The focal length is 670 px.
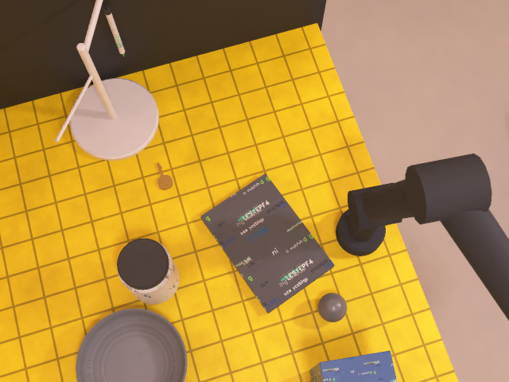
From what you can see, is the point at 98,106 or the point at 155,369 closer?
the point at 155,369

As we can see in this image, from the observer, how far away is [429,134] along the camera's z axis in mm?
2143

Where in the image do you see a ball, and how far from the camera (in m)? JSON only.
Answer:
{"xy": [332, 307], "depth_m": 1.033}

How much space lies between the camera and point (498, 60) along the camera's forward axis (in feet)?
7.32

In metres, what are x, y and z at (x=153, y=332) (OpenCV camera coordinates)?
(-0.160, 0.223, 1.056)

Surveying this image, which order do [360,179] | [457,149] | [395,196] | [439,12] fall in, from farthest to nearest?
1. [439,12]
2. [457,149]
3. [360,179]
4. [395,196]

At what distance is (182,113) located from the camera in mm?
1188

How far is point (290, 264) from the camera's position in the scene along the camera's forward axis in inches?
42.82

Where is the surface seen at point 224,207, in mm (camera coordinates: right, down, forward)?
(-50, 27, 1118)

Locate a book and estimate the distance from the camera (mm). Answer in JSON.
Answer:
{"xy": [267, 243], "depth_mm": 1099}

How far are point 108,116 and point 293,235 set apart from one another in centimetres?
38.7

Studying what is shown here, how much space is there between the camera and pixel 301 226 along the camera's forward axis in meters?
1.11

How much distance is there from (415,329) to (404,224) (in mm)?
1007

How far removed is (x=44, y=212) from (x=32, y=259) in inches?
3.23

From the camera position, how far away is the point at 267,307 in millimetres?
1065

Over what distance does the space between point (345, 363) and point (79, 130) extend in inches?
23.89

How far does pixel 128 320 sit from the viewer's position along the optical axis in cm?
105.2

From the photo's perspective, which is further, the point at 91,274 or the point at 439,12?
the point at 439,12

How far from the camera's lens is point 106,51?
3.681 ft
